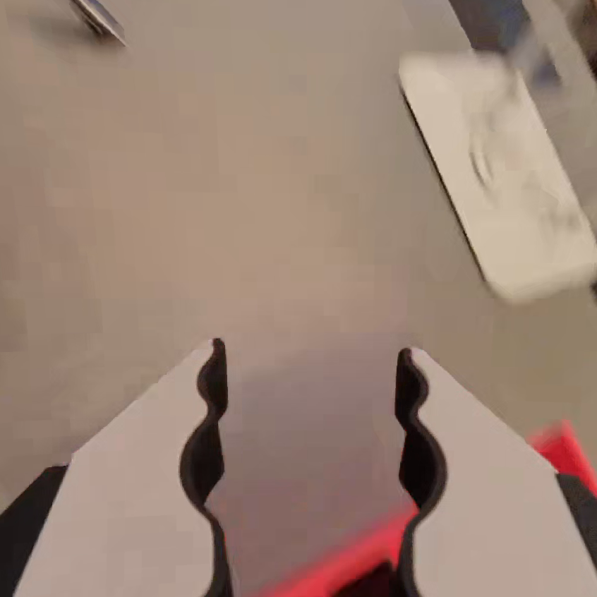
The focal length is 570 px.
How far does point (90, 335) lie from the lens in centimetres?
33.7

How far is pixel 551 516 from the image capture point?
0.078 metres

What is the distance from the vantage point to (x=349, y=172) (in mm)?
481

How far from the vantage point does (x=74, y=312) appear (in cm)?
33.9

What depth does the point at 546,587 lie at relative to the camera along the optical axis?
6.6 cm

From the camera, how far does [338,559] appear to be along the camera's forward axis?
23.9 centimetres

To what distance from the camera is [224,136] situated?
0.441m

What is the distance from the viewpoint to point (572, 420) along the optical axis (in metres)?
0.479
